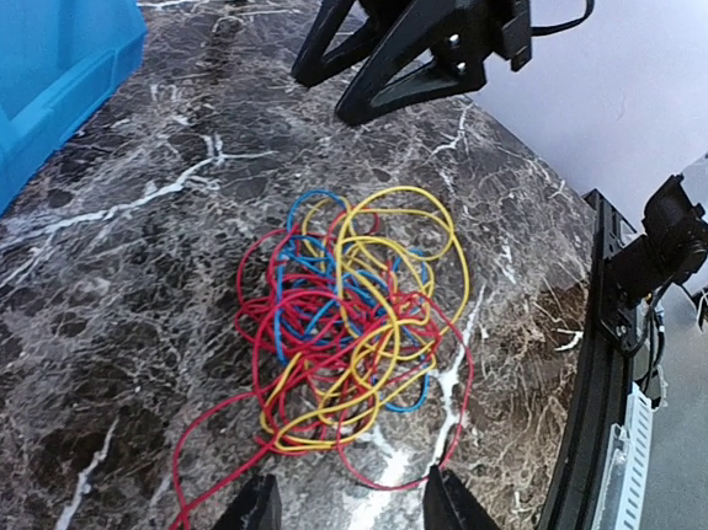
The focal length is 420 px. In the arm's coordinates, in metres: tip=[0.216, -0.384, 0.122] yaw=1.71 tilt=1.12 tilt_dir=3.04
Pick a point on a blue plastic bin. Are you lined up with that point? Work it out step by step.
Blue plastic bin: at (51, 39)
Going straight down, the gripper lands at: (252, 512)
Error right in the picture ≈ -0.215 m
Error up in the picture ≈ 0.275 m
Picture right, in the arm's axes = (cos(yaw), sin(yaw)) = (cos(1.71), sin(1.71)) = (-0.139, 0.990)
Picture up, in the arm's axes = (-sin(yaw), cos(yaw)) = (-0.990, -0.139)
Move = error right × picture right + error up × picture up = -0.215 × (-0.139, 0.990) + 0.275 × (-0.990, -0.139) = (-0.242, -0.251) m
Goal = tip + move = (0.216, -0.384) + (-0.242, -0.251) = (-0.026, -0.635) m
Distance to move = √((-0.242)² + (-0.251)²) = 0.349 m
Lined up (within 0.02 m)? 0.349 ≥ 0.02, so no
